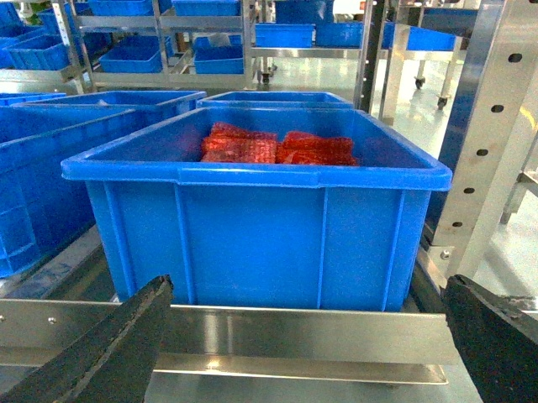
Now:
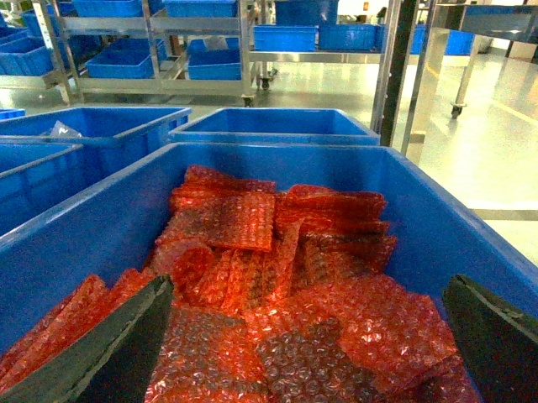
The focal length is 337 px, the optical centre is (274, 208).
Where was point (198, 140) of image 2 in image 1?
[220, 106]
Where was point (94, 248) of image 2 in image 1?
[166, 156]
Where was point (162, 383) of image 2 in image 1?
hidden
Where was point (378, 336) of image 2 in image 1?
hidden
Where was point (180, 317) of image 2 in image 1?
hidden
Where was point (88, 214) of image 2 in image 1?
[163, 134]
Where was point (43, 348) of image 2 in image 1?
hidden
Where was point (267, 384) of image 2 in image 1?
hidden
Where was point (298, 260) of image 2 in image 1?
hidden
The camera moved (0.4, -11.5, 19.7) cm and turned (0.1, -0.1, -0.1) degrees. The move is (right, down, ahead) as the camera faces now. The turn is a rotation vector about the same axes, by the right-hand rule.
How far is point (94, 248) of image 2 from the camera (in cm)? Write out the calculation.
Match in image 1: (166, 156)
Lens distortion: small
With the camera's turn undone = (166, 156) rotated by (-0.1, 0.1, 0.1) degrees = (167, 156)
Shift in y = 156 - 248 = -92 px
Pixels from centre = 156 - 208 = -52 px
Depth = (focal length * move down - pixels from centre * move ahead) / shift = (337 * (-11.5) - (-52) * 19.7) / (-92) = (-3875.5 - (-1024.4)) / (-92) = -2851.1 / (-92) = 31.0 cm
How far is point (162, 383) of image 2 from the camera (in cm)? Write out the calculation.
Match in image 1: hidden, so can't triangulate
Depth ≈ 20.1 cm
